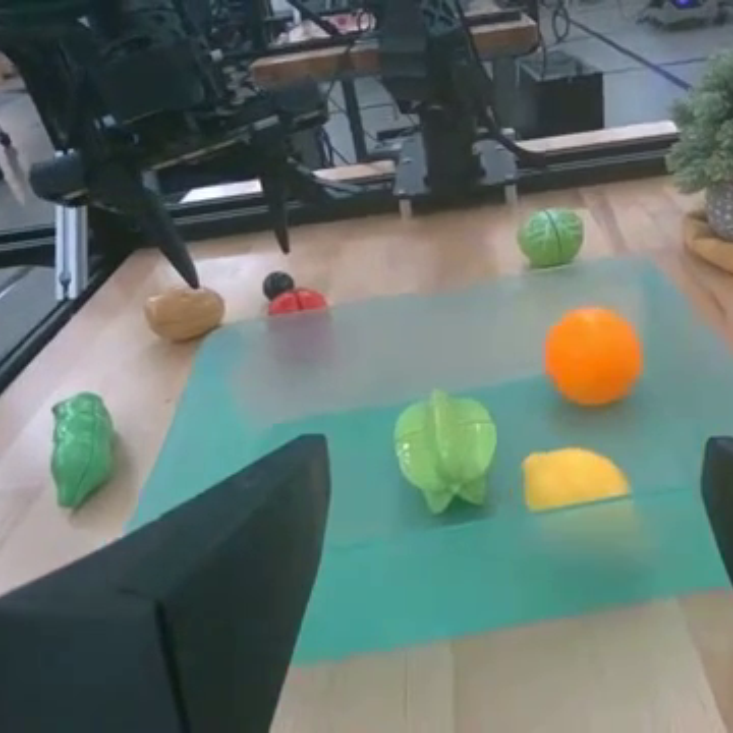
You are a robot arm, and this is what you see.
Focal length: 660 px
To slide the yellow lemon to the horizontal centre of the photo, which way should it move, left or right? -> left
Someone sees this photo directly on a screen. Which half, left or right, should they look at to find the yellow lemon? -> right
